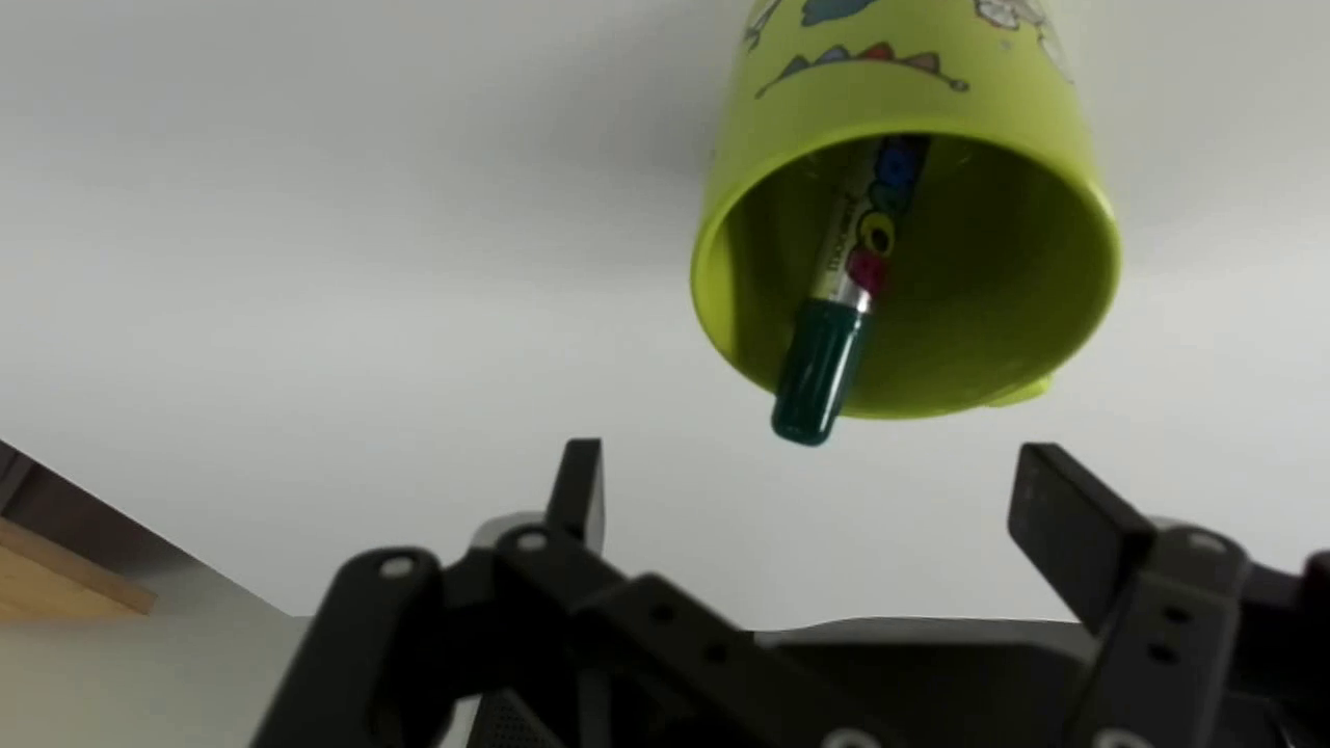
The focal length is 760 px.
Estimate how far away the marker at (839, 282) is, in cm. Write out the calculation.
Real size ≈ 1.6 cm
Edge pixels: (816, 275), (877, 295)
Size in the image = √((877 - 816)² + (295 - 275)²) = 64 px
Distance = focal length · real size / size in the image = 760 · 1.6 / 64 = 19.0 cm
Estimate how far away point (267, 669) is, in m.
0.975
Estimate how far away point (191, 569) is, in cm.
109.0
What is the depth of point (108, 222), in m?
0.328
